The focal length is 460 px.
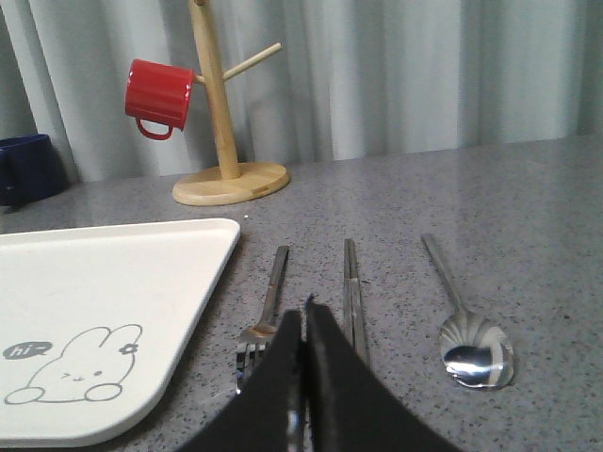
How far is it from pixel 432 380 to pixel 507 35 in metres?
0.519

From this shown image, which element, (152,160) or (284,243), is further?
(152,160)

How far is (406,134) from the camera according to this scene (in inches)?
25.79

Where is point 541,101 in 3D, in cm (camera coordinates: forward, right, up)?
(62.2, 32.3, 15.1)

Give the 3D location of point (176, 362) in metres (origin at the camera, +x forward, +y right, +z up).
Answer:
(0.257, -0.067, -0.081)

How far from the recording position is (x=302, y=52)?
619mm

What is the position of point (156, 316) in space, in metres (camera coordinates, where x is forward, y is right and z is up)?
(0.321, -0.098, -0.070)

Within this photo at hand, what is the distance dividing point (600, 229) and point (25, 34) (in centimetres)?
71.6

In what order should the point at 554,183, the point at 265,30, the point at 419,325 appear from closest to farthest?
1. the point at 419,325
2. the point at 554,183
3. the point at 265,30

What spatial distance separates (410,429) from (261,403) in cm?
2.3

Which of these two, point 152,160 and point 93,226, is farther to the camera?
point 152,160

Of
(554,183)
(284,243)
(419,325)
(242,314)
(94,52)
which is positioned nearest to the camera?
(419,325)

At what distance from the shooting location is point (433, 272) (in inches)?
13.35

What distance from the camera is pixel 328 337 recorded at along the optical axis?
0.095 m

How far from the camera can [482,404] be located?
0.724 feet

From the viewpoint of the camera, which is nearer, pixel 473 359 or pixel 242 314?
pixel 473 359

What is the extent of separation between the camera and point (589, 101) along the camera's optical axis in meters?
0.628

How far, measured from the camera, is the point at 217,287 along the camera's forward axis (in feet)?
1.160

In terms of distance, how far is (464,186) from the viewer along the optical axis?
503 millimetres

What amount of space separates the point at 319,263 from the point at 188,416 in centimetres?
16.9

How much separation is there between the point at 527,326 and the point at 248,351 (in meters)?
0.161

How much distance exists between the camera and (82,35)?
642mm

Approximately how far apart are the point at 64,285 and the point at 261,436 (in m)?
0.367
